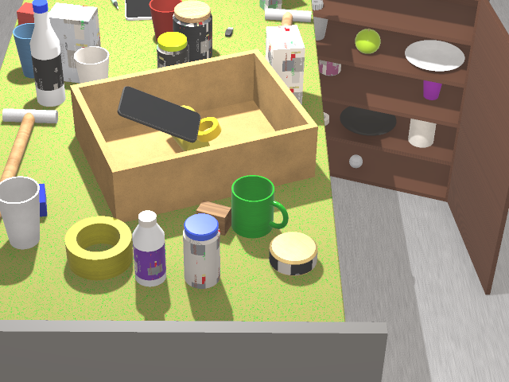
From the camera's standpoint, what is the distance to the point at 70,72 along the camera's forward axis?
230.0 cm

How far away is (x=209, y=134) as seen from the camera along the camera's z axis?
2.025 m

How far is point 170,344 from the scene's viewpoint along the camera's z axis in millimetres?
1356

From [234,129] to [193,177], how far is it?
26.3 cm

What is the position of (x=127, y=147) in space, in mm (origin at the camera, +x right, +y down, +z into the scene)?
(-255, -87, 2128)

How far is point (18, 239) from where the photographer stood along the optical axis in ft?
6.143

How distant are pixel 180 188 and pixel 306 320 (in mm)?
367

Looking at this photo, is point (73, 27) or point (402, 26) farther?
point (402, 26)

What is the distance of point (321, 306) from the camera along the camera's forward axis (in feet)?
5.872

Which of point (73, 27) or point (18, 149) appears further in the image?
point (73, 27)

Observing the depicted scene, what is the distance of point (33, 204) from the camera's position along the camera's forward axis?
183.1 centimetres

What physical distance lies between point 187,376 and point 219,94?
94.3cm

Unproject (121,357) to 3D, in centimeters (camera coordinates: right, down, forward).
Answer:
(-17.2, 21.5, 137.0)

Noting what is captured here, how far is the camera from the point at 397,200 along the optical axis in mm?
3508

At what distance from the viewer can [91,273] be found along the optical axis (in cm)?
182.1

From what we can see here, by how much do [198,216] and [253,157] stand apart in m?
0.246

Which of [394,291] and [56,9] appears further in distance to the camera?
[394,291]
